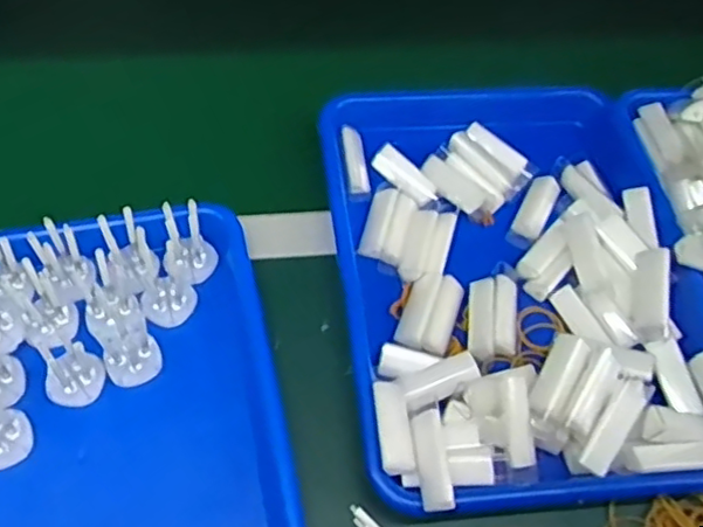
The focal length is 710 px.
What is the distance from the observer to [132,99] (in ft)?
2.252

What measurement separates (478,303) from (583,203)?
0.433 ft

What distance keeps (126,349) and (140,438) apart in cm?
5.8

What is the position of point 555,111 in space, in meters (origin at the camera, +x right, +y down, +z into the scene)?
(0.173, -0.130, 0.623)

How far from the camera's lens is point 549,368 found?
491 millimetres

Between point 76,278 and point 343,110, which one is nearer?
point 76,278

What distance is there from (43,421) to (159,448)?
7.5 cm

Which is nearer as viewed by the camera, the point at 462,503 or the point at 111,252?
the point at 462,503

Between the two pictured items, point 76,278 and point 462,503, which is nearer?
point 462,503

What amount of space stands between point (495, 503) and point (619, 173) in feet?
0.959

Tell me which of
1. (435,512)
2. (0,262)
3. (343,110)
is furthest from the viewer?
(343,110)

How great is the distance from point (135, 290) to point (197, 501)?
0.480ft

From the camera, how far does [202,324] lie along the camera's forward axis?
0.487m

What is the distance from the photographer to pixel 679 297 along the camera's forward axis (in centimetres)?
51.2

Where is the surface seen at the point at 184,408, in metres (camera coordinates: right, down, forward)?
(-0.109, 0.094, 0.455)

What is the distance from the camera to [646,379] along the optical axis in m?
0.473

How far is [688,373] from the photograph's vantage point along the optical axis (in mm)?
490

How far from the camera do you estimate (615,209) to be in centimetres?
54.3

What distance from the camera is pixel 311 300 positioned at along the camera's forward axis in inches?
20.19

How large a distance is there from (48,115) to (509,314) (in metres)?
0.492

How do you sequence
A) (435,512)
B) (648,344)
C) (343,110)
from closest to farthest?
(435,512) < (648,344) < (343,110)

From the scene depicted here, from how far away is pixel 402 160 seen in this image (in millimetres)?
566

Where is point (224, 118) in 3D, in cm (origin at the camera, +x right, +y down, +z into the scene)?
(-12.0, -13.7, 66.5)
